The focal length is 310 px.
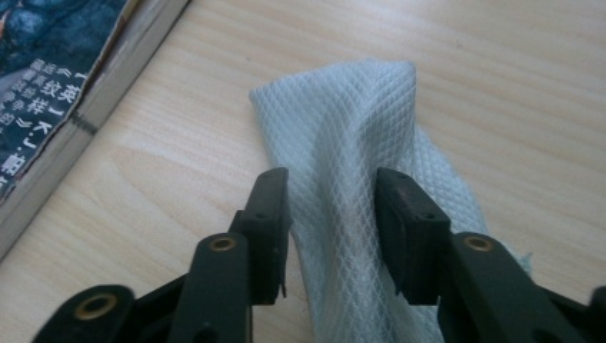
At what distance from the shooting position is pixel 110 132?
0.133 m

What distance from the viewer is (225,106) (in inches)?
5.46

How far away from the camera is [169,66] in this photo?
0.479ft

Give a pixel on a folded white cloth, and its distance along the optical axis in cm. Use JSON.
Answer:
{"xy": [343, 122], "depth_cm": 9.7}

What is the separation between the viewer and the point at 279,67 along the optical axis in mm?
147

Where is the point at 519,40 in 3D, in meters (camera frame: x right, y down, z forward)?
(0.110, -0.067, 0.156)

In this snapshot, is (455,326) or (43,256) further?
(43,256)

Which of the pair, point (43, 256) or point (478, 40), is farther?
point (478, 40)

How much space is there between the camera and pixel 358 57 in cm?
15.0

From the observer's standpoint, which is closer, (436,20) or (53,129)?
(53,129)

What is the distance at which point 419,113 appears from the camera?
14.0 cm

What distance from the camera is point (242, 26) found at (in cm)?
15.6

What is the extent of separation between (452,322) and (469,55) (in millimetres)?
134

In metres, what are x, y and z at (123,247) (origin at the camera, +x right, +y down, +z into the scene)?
(-0.067, 0.028, 0.116)

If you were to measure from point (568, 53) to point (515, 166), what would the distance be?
7.4cm

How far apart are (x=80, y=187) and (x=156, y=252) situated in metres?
0.043

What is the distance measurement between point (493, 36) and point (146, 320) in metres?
0.188

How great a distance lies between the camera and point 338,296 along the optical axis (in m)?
0.084
